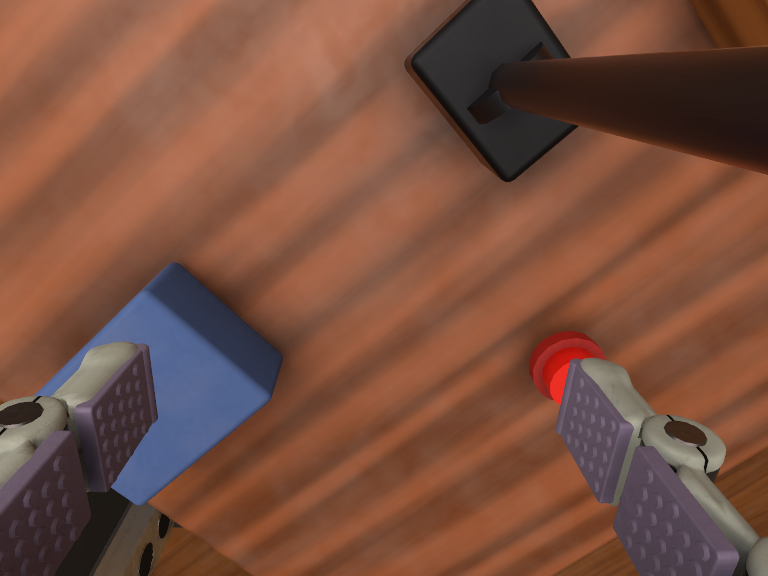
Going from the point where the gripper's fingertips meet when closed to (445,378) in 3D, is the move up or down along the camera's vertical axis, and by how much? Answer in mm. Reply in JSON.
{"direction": "down", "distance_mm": 40}

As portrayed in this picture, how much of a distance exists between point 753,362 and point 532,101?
0.317 m

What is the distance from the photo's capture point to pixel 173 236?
1.099 feet

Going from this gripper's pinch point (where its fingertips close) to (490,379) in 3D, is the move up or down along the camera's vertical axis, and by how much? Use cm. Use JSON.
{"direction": "down", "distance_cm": 4.1}

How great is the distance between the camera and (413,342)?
369mm

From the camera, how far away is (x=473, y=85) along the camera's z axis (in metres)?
0.249

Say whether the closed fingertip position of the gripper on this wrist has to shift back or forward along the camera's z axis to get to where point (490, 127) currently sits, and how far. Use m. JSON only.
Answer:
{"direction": "forward", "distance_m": 0.119}

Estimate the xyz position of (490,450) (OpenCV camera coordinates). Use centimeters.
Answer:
(8.3, 12.7, 40.7)

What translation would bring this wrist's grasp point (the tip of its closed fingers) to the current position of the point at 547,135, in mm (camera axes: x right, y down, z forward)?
(87, -101, 121)

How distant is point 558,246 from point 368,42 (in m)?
0.173

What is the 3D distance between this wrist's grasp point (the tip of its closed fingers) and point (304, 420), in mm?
270

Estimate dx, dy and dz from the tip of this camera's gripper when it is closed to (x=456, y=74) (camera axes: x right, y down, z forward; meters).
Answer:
(0.040, -0.127, 0.109)

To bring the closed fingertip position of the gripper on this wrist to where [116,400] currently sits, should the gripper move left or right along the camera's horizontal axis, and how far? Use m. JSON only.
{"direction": "left", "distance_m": 0.053}

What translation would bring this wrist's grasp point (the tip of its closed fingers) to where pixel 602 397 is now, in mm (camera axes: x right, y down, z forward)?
(55, -1, -19)

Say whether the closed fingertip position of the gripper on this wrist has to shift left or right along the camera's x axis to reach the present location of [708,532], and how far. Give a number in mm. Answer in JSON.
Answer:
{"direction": "right", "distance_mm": 58}

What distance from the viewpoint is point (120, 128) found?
30.9 centimetres

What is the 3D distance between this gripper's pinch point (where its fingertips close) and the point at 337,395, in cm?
25.4

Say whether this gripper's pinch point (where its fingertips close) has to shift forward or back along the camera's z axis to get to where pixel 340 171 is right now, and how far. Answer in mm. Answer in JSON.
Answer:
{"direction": "forward", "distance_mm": 184}

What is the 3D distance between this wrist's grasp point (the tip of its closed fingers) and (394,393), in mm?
253

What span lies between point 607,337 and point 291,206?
0.779ft
